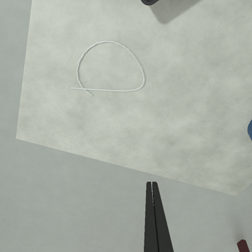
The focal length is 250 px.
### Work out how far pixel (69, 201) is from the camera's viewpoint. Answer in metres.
The depth is 1.96 m.

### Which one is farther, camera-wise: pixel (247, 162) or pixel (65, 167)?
I think pixel (65, 167).

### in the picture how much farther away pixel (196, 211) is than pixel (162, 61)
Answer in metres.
1.59 m, approximately.

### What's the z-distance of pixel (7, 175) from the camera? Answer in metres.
1.78 m from the camera.

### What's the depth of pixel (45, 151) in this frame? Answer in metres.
Estimated at 1.62 m.

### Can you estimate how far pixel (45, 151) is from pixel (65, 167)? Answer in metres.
It's about 0.18 m.

